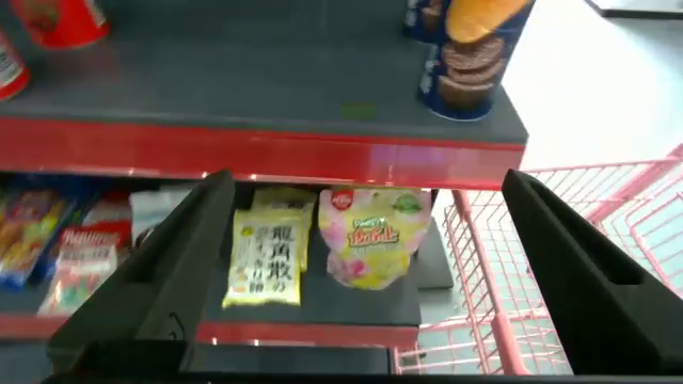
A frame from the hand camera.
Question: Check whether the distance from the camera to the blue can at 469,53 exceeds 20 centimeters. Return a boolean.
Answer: True

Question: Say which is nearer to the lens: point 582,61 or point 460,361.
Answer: Point 460,361.

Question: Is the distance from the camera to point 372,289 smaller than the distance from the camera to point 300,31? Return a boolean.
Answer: False

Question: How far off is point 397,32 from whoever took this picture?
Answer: Around 38.3 centimeters.

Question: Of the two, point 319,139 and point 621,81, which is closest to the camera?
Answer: Point 319,139.

